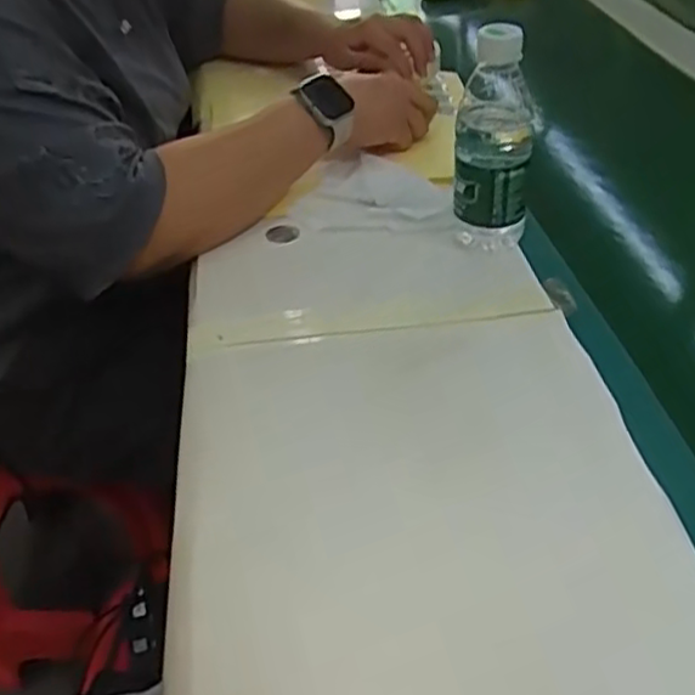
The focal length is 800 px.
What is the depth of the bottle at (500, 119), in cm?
62.5
